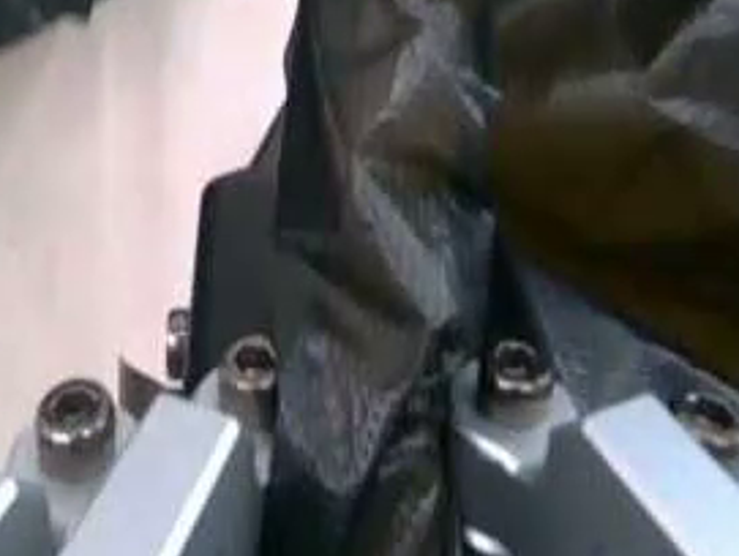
- depth at pixel (69, 282): 462mm
- range to pixel (17, 287): 440mm
- pixel (50, 325) depth (from camera): 461mm
- 3D dist pixel (34, 104) to pixel (69, 282): 80mm
